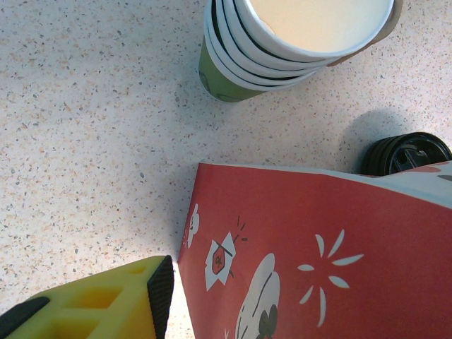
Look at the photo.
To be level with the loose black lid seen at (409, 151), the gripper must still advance 8.6in.
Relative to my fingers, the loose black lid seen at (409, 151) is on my right.
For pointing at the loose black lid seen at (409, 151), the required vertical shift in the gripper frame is down.
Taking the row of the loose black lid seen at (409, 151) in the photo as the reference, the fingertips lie below it.
